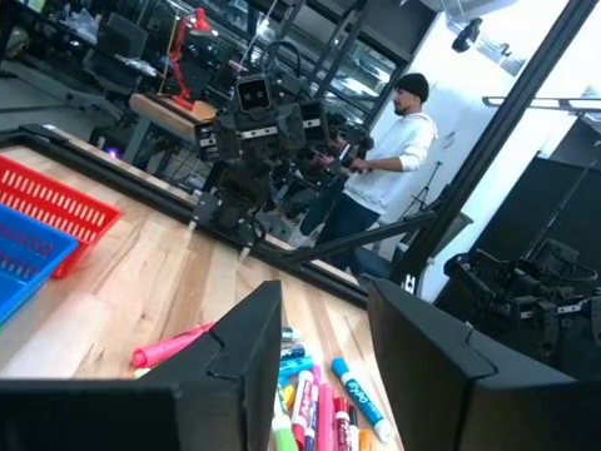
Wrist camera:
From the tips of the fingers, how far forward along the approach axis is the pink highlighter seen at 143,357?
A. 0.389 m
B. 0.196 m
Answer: B
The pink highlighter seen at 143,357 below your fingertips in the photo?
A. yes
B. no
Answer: A
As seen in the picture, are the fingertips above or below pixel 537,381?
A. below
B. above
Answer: B
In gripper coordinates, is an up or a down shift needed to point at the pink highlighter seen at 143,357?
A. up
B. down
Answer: B
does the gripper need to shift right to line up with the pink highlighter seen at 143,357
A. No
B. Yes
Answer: A
